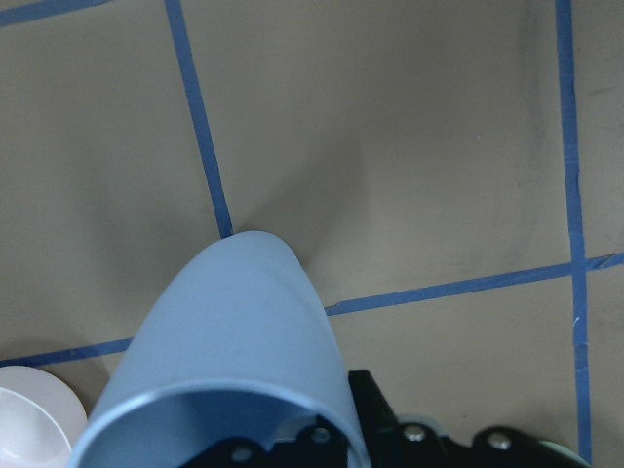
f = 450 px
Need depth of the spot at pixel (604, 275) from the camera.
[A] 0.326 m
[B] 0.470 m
A
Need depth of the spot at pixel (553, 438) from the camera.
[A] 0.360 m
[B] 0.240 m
A
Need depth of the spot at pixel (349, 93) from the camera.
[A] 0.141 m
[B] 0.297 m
B
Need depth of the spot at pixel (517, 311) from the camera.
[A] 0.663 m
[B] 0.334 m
B
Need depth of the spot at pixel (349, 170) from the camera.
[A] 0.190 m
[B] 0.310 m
B
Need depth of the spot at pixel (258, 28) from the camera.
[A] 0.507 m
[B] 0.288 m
B
